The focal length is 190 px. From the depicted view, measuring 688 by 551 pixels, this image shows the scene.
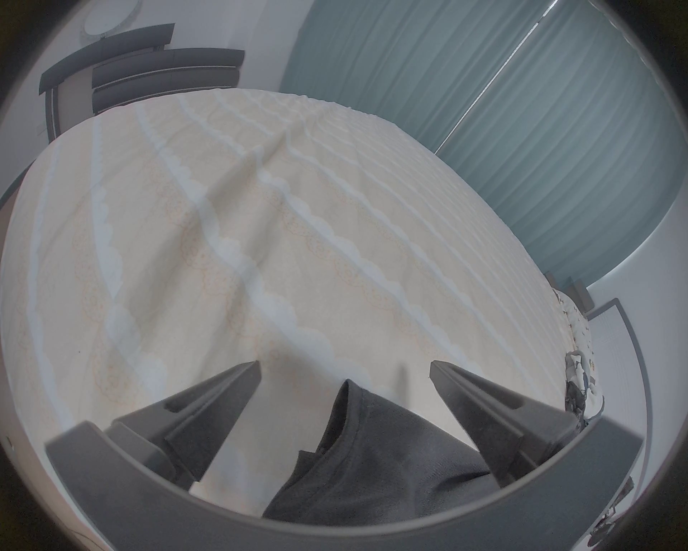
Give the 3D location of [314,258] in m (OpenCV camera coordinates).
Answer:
(-0.021, -0.013, 0.136)

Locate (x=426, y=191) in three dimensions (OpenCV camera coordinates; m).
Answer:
(0.170, -0.172, 0.342)

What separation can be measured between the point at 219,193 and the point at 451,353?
23.3cm

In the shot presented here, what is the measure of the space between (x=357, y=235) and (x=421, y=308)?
89 millimetres

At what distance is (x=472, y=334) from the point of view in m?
0.174

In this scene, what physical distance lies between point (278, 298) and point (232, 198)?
0.297 ft

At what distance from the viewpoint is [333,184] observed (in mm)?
200

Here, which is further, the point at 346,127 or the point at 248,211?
the point at 346,127

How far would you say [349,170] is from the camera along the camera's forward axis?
241mm

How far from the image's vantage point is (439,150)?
1.074m

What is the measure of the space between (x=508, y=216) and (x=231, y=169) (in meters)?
1.632

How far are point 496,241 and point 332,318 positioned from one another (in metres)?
0.569

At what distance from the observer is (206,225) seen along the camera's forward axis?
0.344ft

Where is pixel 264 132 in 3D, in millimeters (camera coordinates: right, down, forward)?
(-115, -210, 219)

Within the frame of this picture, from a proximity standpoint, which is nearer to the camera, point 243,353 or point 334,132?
point 243,353

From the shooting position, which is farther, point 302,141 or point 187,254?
point 302,141

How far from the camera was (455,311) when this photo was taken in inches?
7.01

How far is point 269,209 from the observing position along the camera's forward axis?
0.140m

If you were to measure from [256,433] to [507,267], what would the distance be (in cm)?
55.7

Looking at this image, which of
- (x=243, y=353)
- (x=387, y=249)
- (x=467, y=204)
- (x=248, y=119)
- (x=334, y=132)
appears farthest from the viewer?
(x=467, y=204)

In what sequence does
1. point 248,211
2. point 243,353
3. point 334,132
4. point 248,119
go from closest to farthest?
point 243,353 < point 248,211 < point 248,119 < point 334,132

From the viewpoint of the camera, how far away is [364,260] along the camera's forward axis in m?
0.157

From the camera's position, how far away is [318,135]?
0.282 m
